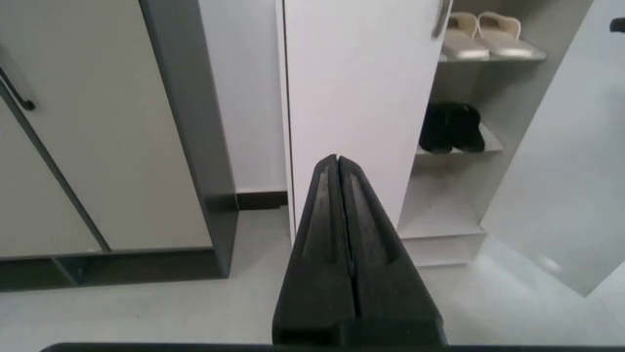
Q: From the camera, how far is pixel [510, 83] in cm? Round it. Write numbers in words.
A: sixty-eight centimetres
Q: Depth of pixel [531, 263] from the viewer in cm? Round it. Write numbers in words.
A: eighty-nine centimetres
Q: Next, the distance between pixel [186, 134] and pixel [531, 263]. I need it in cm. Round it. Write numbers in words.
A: ninety-six centimetres
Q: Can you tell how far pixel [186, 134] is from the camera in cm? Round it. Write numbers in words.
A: fifty-eight centimetres
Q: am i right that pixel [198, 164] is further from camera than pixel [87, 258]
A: no
